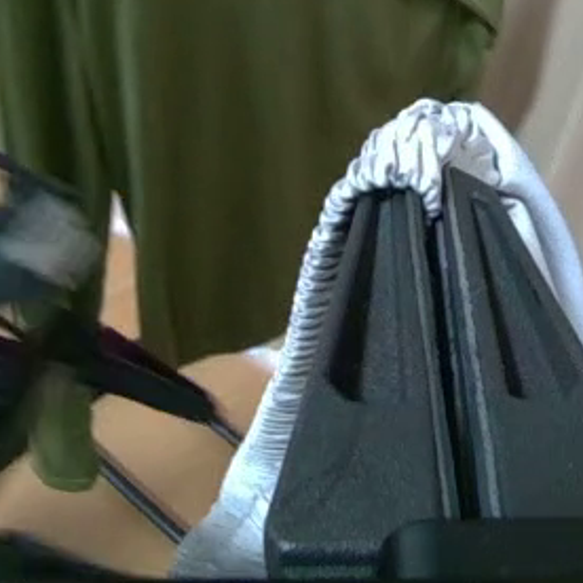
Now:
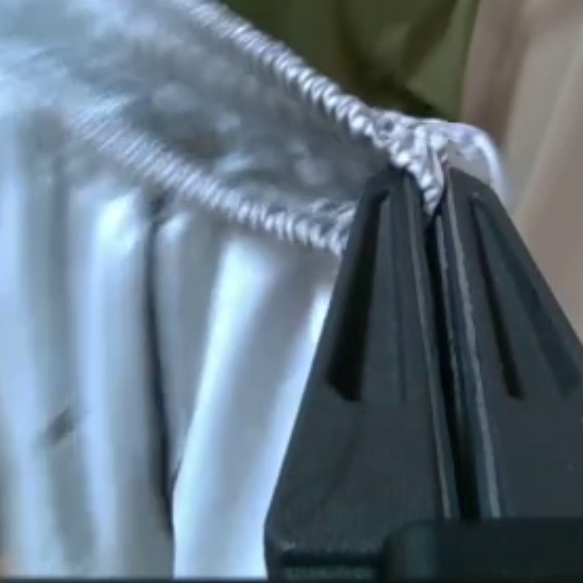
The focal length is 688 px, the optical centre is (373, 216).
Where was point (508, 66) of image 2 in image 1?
out of view
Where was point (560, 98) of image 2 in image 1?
out of view
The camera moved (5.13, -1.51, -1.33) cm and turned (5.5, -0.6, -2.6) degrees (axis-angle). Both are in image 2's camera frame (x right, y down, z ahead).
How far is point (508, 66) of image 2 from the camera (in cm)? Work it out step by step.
In image 1: out of view, so can't triangulate
Depth ≈ 64.8 cm
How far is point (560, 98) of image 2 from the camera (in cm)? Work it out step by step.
In image 1: out of view, so can't triangulate
Depth ≈ 62.9 cm
